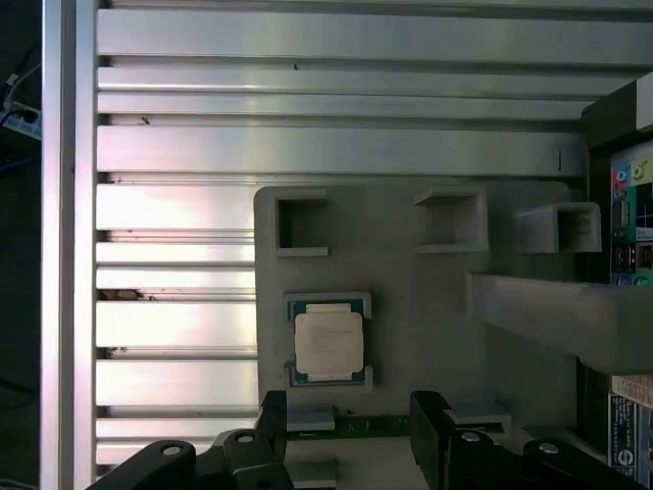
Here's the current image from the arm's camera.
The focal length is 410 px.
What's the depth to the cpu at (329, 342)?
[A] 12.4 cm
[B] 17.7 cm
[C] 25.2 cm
[C] 25.2 cm

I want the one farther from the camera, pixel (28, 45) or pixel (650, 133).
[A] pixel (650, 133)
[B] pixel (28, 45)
[B] pixel (28, 45)

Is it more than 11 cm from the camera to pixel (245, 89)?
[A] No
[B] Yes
[B] Yes

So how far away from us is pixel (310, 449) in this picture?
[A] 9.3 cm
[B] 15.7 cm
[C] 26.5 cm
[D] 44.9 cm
[C] 26.5 cm

